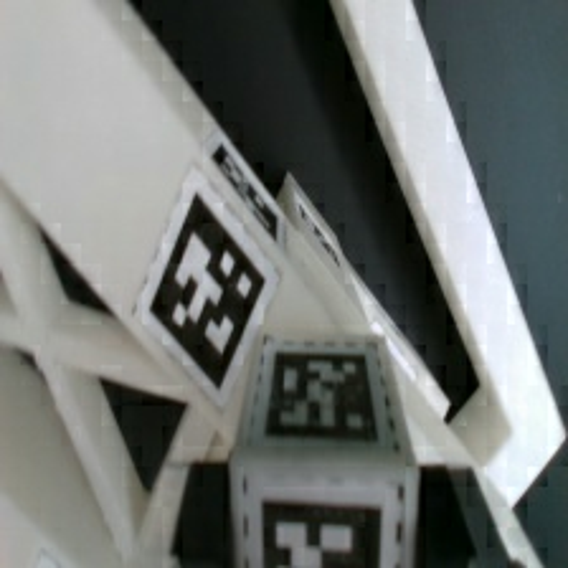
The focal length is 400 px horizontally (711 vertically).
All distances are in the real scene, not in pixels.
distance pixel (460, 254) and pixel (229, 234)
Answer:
10.6 cm
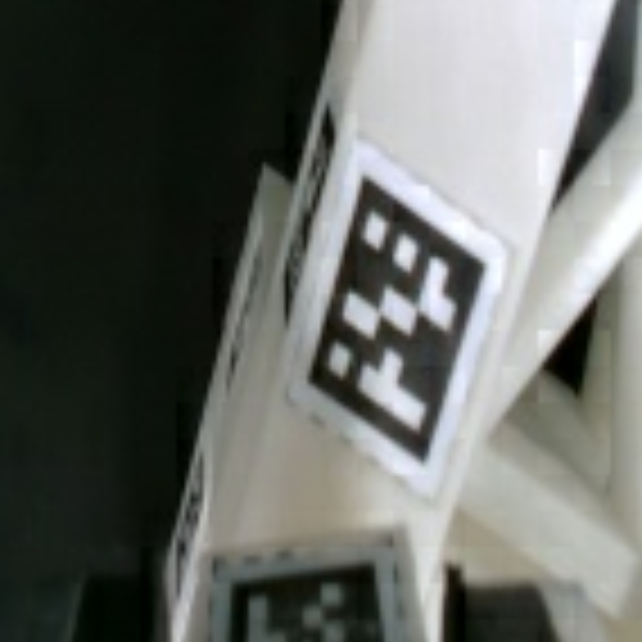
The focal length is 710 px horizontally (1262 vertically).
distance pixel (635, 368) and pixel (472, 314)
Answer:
3.7 cm
